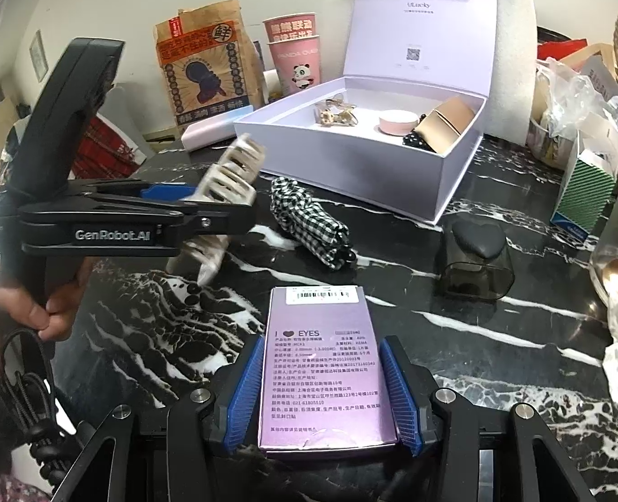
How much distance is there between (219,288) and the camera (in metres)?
0.190

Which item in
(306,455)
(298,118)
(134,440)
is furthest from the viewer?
(298,118)

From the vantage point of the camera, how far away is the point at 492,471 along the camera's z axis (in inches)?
3.11

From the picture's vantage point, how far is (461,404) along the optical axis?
64mm

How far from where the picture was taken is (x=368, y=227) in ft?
0.687

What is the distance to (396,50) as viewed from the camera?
313mm

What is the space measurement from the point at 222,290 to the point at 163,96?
1.052 m

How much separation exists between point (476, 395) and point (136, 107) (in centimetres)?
139.1

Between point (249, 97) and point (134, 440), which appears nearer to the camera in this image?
point (134, 440)

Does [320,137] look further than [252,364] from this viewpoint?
Yes

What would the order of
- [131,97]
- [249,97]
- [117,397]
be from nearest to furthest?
1. [117,397]
2. [249,97]
3. [131,97]

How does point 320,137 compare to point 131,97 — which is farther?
point 131,97

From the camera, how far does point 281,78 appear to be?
41.1cm

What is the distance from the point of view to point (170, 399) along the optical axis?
0.440 ft

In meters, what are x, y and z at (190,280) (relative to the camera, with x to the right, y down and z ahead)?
(-0.091, 0.022, 0.200)

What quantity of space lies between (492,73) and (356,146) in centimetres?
25.4

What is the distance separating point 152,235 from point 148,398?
107mm

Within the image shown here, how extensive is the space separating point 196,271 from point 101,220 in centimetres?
11.9

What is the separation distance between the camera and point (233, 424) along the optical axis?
68 mm

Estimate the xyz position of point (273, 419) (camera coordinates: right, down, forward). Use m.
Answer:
(-0.014, 0.062, 0.090)

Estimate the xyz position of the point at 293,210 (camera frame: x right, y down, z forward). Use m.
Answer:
(-0.010, -0.027, 0.186)

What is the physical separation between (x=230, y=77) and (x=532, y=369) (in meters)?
0.523

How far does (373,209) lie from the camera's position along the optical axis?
0.734 ft
